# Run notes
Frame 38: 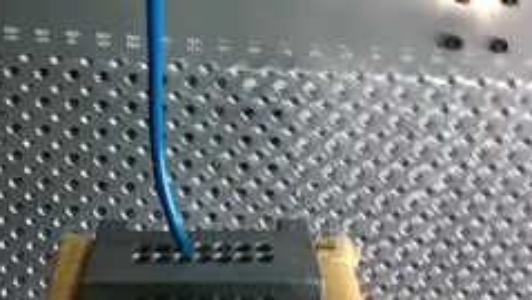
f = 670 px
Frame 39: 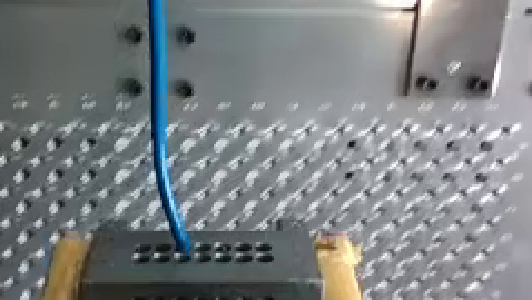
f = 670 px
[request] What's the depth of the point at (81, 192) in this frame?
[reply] 39.1cm
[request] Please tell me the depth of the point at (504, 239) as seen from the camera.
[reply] 44.3cm
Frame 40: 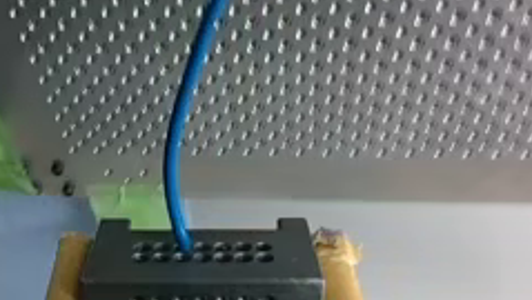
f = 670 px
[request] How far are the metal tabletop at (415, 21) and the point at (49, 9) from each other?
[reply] 22.2cm
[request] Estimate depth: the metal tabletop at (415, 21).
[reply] 40.7cm
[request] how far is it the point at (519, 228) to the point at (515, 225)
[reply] 0.5cm
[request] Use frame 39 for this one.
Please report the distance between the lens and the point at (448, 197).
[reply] 42.9cm
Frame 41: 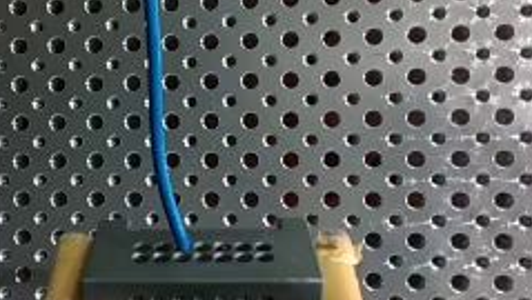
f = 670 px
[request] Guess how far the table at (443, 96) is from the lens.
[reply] 33.3cm
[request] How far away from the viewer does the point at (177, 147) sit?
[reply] 33.1cm
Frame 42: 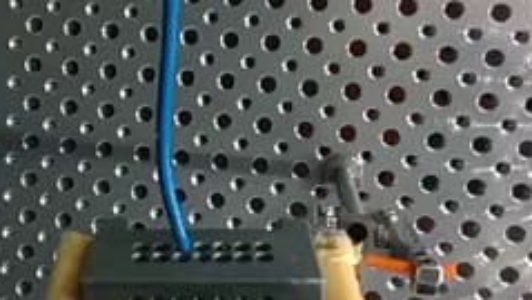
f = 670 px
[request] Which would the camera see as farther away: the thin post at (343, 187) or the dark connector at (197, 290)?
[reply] the thin post
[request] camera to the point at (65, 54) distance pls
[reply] 32.4cm
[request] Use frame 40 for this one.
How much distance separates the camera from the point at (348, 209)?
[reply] 58.2cm
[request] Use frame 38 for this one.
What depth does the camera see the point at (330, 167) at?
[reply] 47.4cm
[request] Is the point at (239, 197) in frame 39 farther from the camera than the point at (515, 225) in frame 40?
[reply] no
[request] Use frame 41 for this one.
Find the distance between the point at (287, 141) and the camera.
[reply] 33.1cm
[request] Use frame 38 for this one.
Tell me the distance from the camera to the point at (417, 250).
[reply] 49.7cm
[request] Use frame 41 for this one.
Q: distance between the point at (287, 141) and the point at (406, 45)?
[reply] 7.2cm
